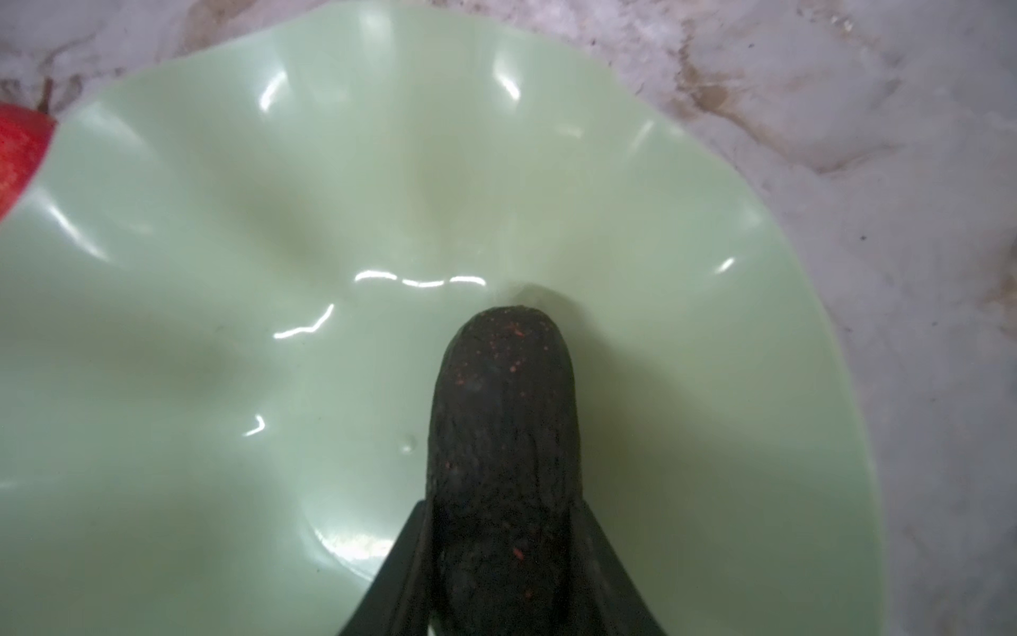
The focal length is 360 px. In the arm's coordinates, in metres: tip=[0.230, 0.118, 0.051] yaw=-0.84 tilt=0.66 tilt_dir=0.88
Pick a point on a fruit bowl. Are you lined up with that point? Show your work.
Fruit bowl: at (376, 170)
Spot straight below the gripper: (497, 517)
Gap right in the picture: about -0.036 m
Gap up in the picture: about 0.092 m
Picture right, in the arm's axes = (cos(yaw), sin(yaw)) = (cos(-0.84), sin(-0.84)) = (0.667, -0.745)
Picture up, in the arm's axes = (-sin(yaw), cos(yaw)) = (0.745, 0.667)
Move = gap right * picture right + gap up * picture up = -0.036 * (0.667, -0.745) + 0.092 * (0.745, 0.667) = (0.045, 0.088) m
New position = tip + move = (0.230, 0.118) + (0.045, 0.088) = (0.275, 0.206) m
Distance to move = sqrt(0.045^2 + 0.088^2) = 0.099 m
Lined up (within 0.02 m)? 0.099 >= 0.02, so no
